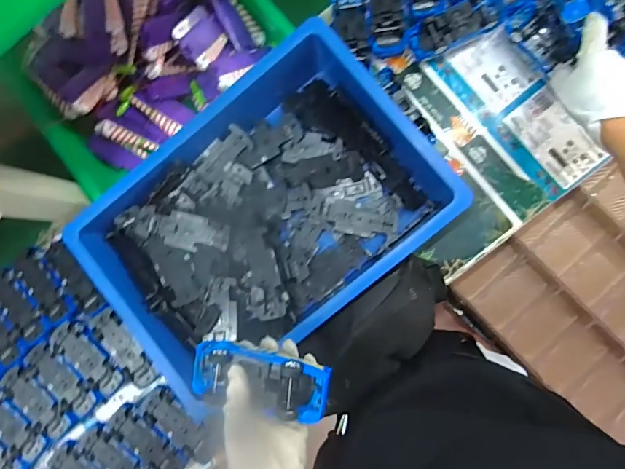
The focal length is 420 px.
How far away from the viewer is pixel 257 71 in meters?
0.55

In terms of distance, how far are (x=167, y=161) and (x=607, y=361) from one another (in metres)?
0.85

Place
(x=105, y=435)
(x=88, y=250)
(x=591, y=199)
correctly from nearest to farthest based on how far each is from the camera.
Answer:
(x=88, y=250), (x=105, y=435), (x=591, y=199)

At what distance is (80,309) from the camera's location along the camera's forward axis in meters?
0.63

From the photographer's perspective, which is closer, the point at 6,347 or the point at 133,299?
the point at 133,299

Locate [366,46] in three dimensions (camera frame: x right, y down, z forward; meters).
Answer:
(0.078, -0.270, 0.596)

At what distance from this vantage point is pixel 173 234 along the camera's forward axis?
1.907ft

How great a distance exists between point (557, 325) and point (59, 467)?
0.88 m

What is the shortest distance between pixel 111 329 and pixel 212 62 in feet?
1.37

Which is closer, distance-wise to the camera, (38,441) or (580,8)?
(580,8)

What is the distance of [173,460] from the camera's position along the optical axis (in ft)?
2.01

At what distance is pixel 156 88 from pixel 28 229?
32.6 cm

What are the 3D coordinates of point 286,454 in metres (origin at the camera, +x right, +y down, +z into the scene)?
(-0.023, 0.192, 0.362)

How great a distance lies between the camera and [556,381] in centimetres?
77.3

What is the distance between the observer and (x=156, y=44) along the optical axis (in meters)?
0.58

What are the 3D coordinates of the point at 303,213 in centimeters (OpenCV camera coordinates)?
(-1.3, -3.2, 61.5)

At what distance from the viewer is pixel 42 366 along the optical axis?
63.8 cm

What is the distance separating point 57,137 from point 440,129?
55.2 centimetres

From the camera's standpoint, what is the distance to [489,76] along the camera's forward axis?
617 millimetres

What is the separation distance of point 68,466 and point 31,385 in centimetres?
13.4

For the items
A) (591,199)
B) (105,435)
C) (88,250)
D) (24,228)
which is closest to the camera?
(88,250)

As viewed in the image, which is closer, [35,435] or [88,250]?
[88,250]

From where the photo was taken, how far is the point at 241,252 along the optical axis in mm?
590
